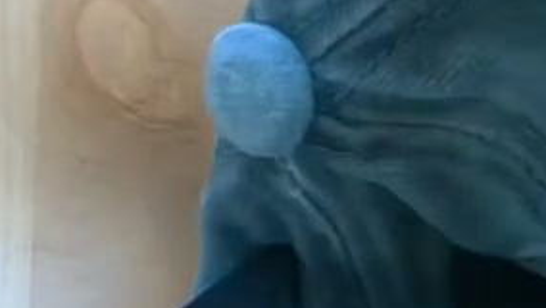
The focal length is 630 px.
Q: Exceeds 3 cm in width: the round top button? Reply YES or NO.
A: NO
